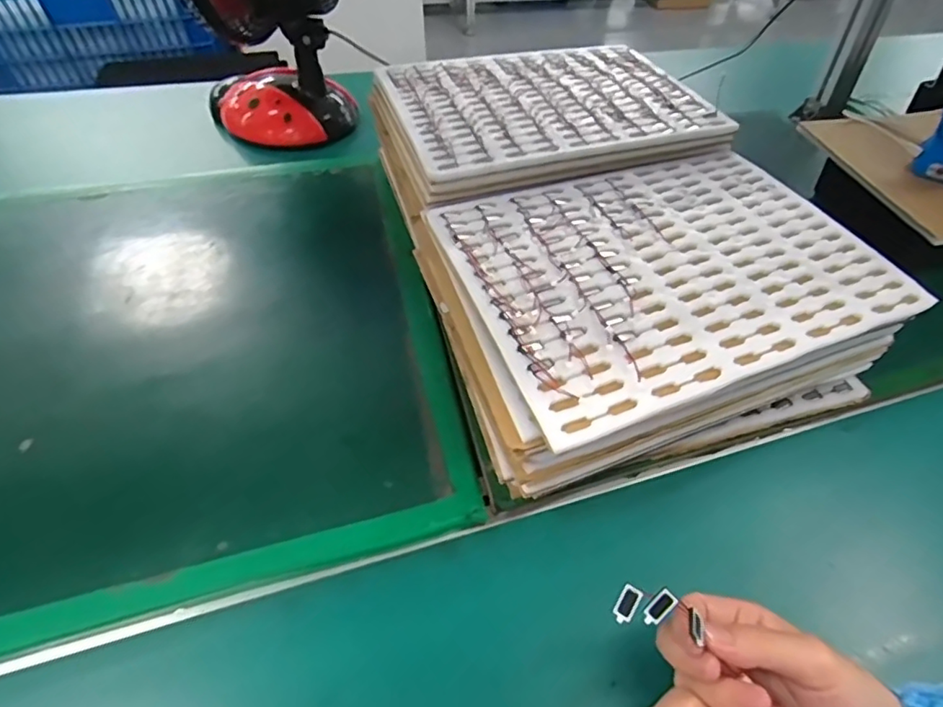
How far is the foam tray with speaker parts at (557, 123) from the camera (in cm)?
59.1
